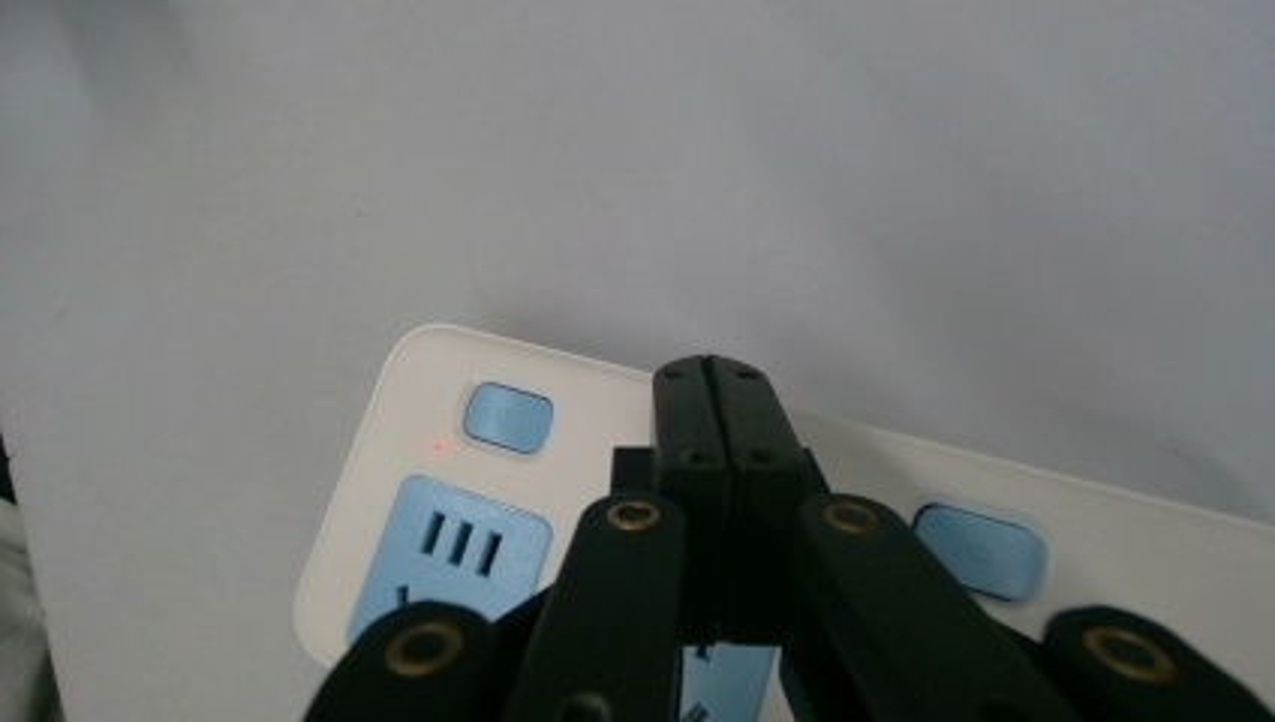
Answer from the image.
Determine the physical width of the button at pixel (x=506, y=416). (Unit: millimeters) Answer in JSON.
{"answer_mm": 12}
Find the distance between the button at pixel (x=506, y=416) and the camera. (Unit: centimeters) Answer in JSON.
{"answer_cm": 12.7}
